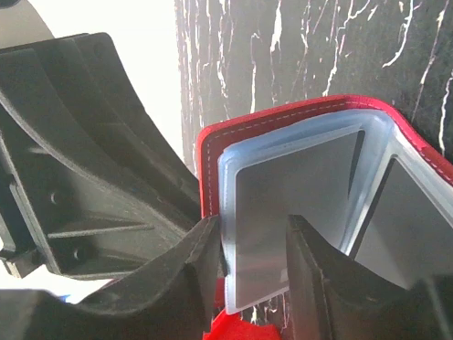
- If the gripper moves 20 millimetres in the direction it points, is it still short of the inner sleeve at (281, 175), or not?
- No.
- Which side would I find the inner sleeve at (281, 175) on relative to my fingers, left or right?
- Right.
